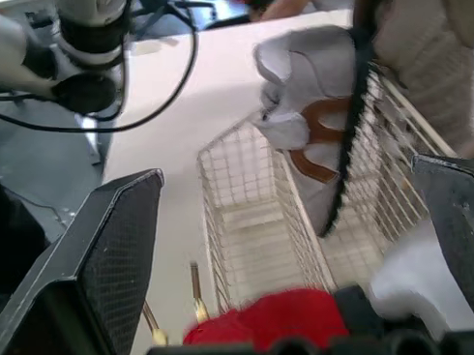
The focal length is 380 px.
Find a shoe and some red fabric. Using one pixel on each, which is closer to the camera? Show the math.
Shoe: pixel (314, 69), depth ≈ 21.4 cm
Red fabric: pixel (306, 313), depth ≈ 13.0 cm
Comparison: 13.0 < 21.4
Closer: red fabric
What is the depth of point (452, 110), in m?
0.22
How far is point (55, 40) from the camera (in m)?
0.36
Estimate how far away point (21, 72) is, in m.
0.35
